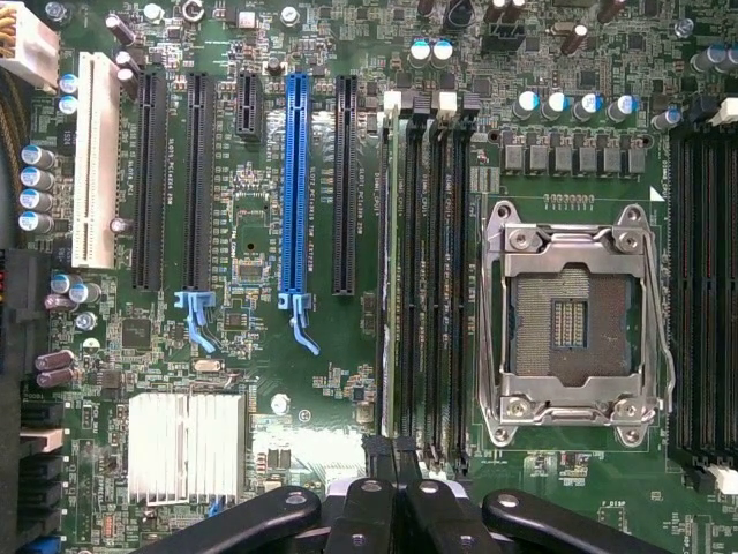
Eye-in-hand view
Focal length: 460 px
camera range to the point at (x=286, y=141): 7.4 inches
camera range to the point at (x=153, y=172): 7.4 inches
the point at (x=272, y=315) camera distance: 7.6 inches
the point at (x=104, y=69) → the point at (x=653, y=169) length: 9.2 inches
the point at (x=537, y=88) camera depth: 7.7 inches
